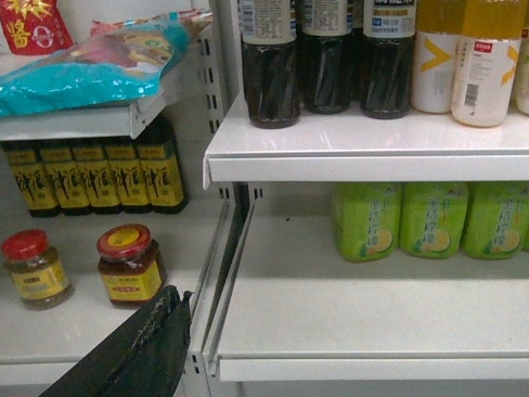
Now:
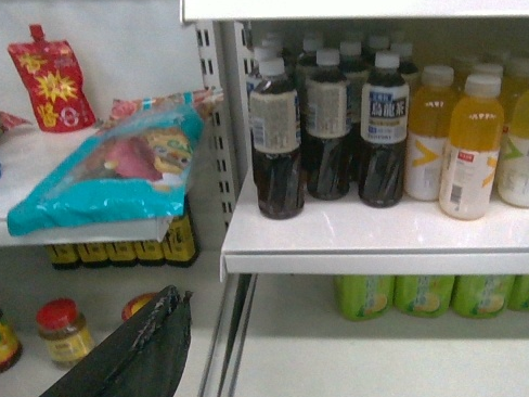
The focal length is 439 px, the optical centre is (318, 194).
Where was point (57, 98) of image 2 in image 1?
[29, 13]
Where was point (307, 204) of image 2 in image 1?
[303, 117]
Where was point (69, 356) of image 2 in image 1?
[40, 292]
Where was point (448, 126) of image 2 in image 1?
[462, 19]
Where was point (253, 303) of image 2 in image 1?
[245, 246]
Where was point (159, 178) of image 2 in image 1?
[133, 65]
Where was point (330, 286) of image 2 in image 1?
[330, 227]
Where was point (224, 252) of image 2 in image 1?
[208, 156]
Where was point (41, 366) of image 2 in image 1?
[10, 306]
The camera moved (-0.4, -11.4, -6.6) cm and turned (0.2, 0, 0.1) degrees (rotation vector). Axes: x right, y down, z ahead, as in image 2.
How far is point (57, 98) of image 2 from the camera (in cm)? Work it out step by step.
Same point in image 1: (29, 13)
Lens distortion: small
With the camera's turn undone = (29, 13) rotated by (-0.2, 0, -0.1) degrees = (29, 15)
Disparity in y = 15 - 98 = -83 px
Pixels from centre = 15 - 194 = -179 px
Depth = (focal length * move down - pixels from centre * move ahead) / disparity = (439 * (-11.4) - (-179) * (-6.6)) / (-83) = (-5004.6 - 1181.4) / (-83) = -6186 / (-83) = 74.5 cm
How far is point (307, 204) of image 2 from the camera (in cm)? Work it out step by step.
Same point in image 1: (303, 117)
Lens distortion: small
With the camera's turn undone = (303, 117) rotated by (-0.2, 0, -0.1) degrees = (303, 119)
Disparity in y = 119 - 204 = -85 px
Pixels from centre = 119 - 194 = -75 px
Depth = (focal length * move down - pixels from centre * move ahead) / disparity = (439 * (-11.4) - (-75) * (-6.6)) / (-85) = (-5004.6 - 495) / (-85) = -5499.6 / (-85) = 64.7 cm
